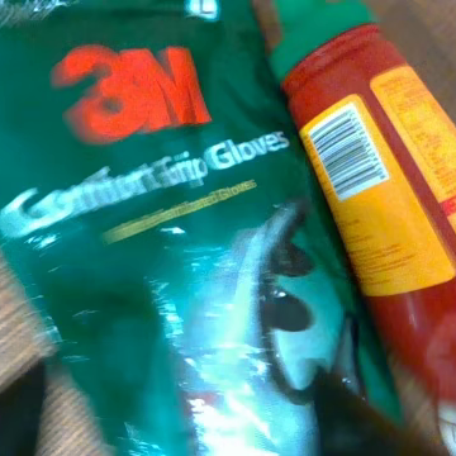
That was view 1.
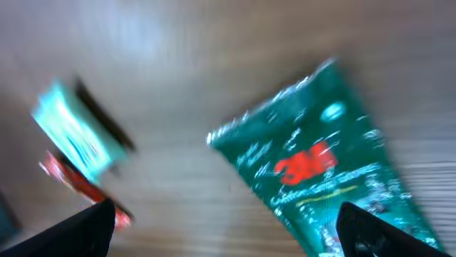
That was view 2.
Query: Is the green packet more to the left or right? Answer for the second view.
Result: right
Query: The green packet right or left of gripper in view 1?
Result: left
